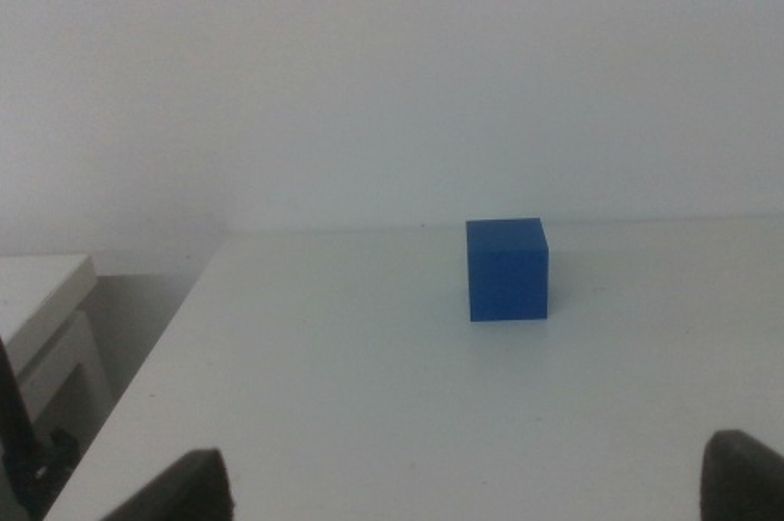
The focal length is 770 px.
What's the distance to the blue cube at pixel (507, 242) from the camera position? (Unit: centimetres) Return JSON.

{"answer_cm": 49.1}

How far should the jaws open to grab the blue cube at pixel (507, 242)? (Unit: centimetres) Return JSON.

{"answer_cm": 4.9}

